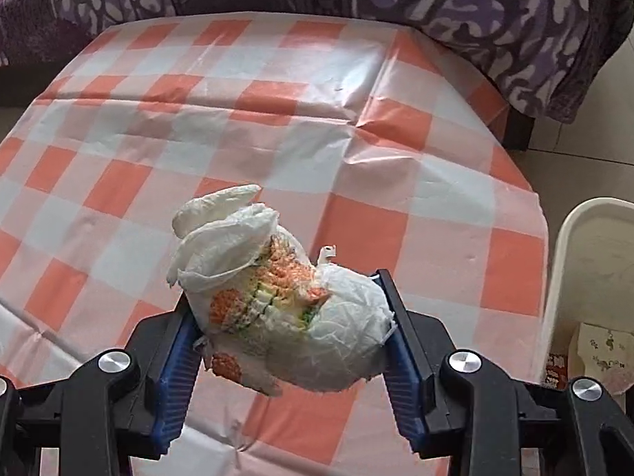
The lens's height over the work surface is 24.8 centimetres.
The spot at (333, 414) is 0.0 centimetres above the work surface.
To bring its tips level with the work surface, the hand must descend 12.6 centimetres.
